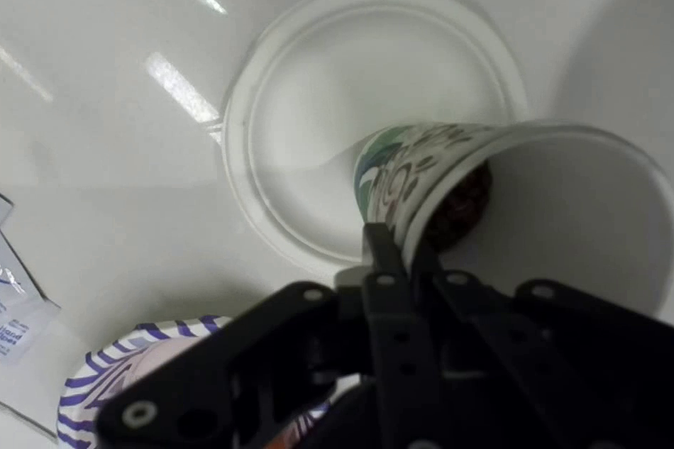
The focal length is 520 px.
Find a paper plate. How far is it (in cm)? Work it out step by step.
Location: (379, 56)
Edges: (241, 207), (470, 8)
Size in the image = sqrt((470 - 241)^2 + (207 - 8)^2) = 303 px
Real size ≈ 15.2 cm
Distance = focal length * real size / size in the image = 520 * 15.2 / 303 = 26.1 cm
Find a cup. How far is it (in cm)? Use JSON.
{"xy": [547, 198], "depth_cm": 20.1}
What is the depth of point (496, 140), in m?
0.149
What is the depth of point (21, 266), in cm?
29.1
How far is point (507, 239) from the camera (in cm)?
22.0
